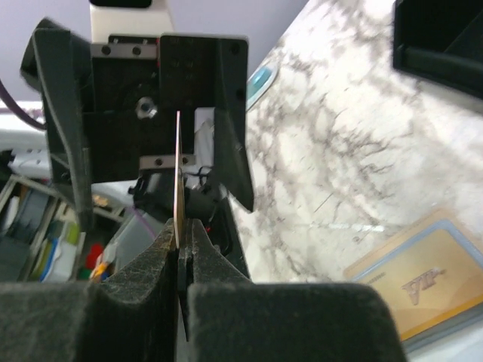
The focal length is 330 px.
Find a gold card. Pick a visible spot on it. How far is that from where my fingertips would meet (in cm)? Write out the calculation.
Where the fingertips would meet: at (184, 223), depth ≈ 14.9 cm
Gold card: at (431, 282), depth ≈ 23.8 cm
Ahead = object depth − fingertip depth = 23.8 − 14.9 = 8.9 cm
Right of the fingertips ≈ 17.7 cm
Down from the fingertips ≈ 5.5 cm
Straight-line distance = √(ahead² + right² + down²) = √(8.9² + 17.7² + 5.5²) = 20.6 cm
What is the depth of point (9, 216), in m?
2.394
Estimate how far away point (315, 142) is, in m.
0.428
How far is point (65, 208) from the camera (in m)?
2.679
